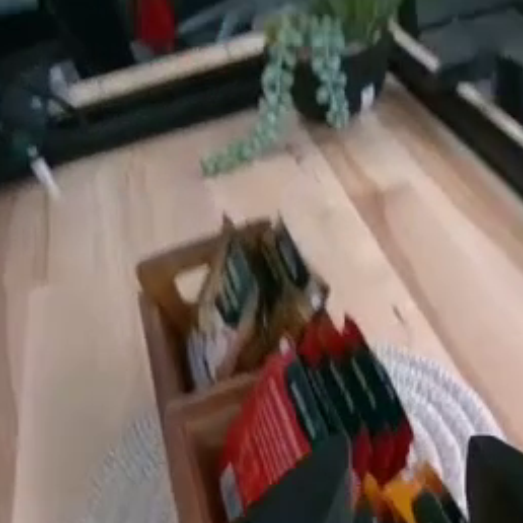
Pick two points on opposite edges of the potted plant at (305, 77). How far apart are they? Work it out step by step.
Actual size ~ 8.7 cm
Edges: (265, 58), (368, 106)
Size in the image = sqrt((368 - 265)**2 + (106 - 58)**2) = 114 px
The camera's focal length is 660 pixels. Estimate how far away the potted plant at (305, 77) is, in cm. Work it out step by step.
Distance from the camera = focal length * actual size / size in the image = 660 * 8.7 / 114 = 50.4 cm
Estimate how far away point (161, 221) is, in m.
0.470
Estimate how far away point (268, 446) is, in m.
0.231
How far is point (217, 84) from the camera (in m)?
0.598
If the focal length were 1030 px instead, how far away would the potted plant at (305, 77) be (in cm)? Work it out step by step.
Distance from the camera = focal length * actual size / size in the image = 1030 * 8.7 / 114 = 78.6 cm
